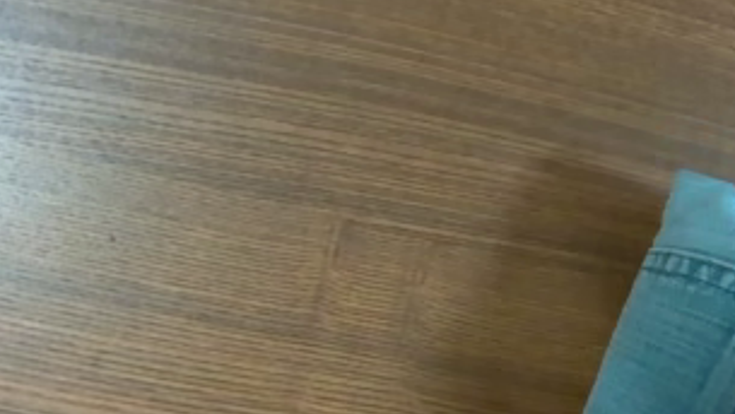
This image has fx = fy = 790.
What is the depth value of the spot at pixel 379,237?
12.2 inches.

Can you tell how far the spot at pixel 439,138 is from the camera?
12.3 inches.

Can you tell how far the spot at pixel 639,27 is from the camera?
12.6 inches.

Check whether the distance from the camera to the spot at pixel 22,379 is below 7 inches.
No.

